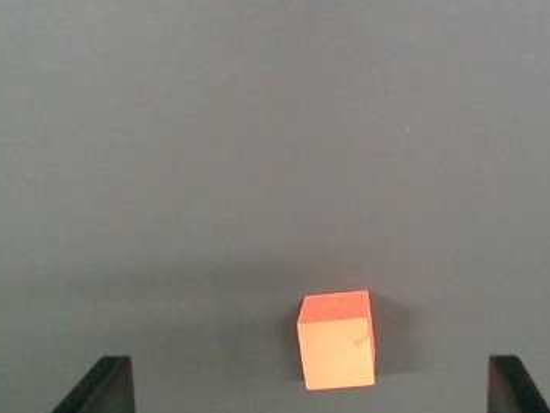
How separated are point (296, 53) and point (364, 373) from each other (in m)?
0.281

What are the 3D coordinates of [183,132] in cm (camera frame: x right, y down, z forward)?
(-8.2, -6.8, 55.7)

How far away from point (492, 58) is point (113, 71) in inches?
13.25

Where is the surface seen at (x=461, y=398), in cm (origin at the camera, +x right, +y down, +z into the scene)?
(17.9, 18.3, 57.6)

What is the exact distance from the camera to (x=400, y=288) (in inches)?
22.03

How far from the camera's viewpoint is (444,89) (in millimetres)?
510

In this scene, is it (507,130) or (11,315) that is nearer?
(507,130)

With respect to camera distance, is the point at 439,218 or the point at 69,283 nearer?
the point at 439,218

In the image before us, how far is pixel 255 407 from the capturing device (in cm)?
61.2

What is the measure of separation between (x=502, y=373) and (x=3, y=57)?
0.550 m

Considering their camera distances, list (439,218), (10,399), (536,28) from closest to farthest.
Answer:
1. (536,28)
2. (439,218)
3. (10,399)

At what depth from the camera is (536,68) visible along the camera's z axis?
49.3 cm

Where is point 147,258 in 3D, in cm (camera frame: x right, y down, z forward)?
(-11.9, 4.9, 59.2)

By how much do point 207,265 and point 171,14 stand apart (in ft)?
0.756

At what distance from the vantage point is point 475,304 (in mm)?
552

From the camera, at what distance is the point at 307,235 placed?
1.843 ft

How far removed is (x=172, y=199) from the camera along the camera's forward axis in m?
0.574

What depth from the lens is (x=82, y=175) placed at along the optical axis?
1.910ft

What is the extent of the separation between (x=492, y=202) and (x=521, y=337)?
0.133 m

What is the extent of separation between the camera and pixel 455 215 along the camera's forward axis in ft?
1.755

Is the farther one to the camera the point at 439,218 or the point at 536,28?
the point at 439,218

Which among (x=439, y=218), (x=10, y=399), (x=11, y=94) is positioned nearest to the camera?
(x=439, y=218)

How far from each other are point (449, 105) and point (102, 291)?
0.371 meters
